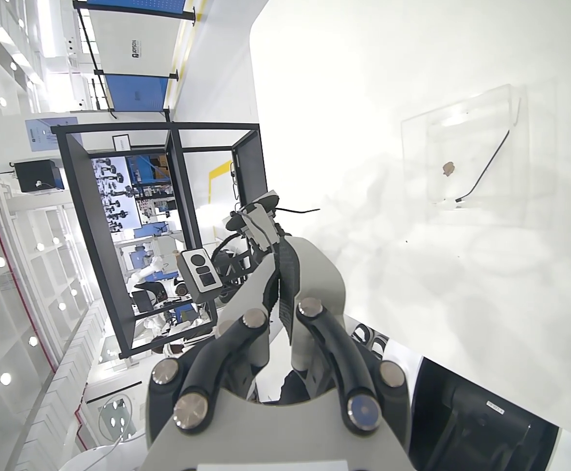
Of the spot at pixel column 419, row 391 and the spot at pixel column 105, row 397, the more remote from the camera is the spot at pixel column 105, row 397.
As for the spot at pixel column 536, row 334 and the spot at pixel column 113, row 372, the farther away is the spot at pixel column 113, row 372.
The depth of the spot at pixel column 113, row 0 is 1508 millimetres.
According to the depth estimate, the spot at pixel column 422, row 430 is 529 millimetres from the camera.
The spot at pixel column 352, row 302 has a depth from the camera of 422 millimetres.
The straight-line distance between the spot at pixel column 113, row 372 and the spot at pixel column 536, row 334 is 5314 millimetres.
